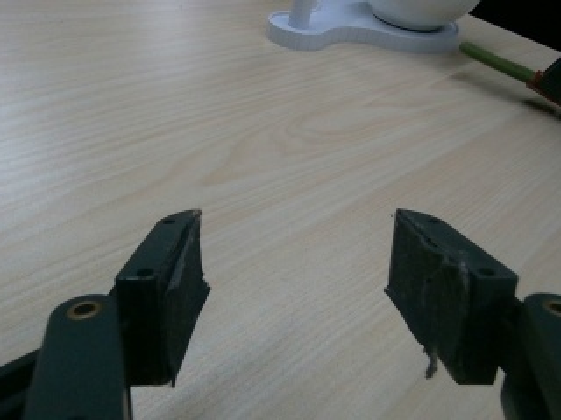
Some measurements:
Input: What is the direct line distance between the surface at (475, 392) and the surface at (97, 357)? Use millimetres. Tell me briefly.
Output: It's about 145 millimeters.
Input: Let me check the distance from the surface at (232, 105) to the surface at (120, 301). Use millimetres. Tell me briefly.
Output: It comes to 214 millimeters.
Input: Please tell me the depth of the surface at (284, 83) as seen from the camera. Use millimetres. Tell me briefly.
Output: About 300 millimeters.
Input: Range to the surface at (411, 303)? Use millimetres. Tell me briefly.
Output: About 94 millimeters.
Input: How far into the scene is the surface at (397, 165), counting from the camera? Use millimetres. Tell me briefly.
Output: I'd say 247 millimeters.
